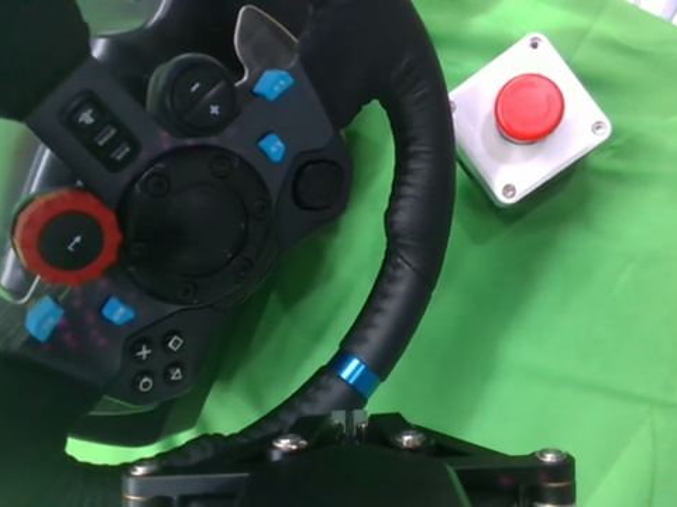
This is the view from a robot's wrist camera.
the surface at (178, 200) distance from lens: 0.263 m
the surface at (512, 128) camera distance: 0.322 m
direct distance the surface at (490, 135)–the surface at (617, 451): 0.219 m
